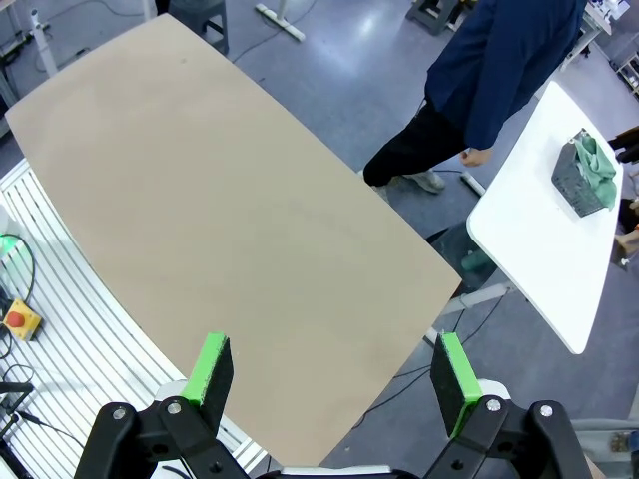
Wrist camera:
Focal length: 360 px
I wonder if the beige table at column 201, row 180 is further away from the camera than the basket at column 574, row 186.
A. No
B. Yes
A
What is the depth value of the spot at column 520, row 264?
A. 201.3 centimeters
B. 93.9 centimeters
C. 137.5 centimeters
B
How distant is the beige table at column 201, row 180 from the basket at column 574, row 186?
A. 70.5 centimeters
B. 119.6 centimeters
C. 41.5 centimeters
B
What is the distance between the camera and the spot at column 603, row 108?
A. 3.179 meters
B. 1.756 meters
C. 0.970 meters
A
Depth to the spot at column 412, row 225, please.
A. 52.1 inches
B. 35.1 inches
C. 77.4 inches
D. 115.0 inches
C
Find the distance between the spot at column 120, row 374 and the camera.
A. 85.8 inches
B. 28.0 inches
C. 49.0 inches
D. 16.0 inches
B
